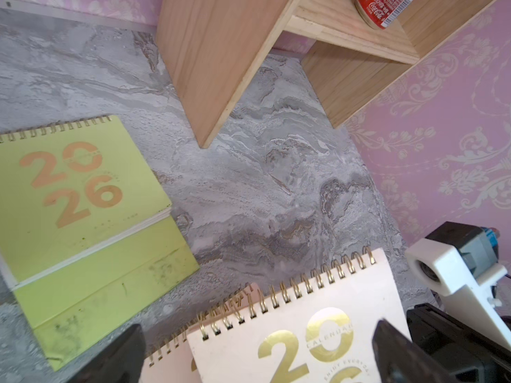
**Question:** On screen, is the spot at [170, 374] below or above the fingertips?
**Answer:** The spot at [170, 374] appears below the fingertips in the photo.

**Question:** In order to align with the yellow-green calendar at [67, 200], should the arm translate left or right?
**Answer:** The yellow-green calendar lies to the gripper's left.

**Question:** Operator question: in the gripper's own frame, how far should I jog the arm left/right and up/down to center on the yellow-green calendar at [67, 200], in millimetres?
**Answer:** The in-plane displacement from the gripper axis to the yellow-green calendar at [67, 200] amounts to 202 mm left and 22 mm down.

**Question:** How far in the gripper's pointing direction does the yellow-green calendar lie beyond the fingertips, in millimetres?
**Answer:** The gripper's remaining advance to be level with the yellow-green calendar is 155 mm.

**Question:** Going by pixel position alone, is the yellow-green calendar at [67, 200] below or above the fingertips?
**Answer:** In the 2D image, the yellow-green calendar at [67, 200] is above the fingertips.

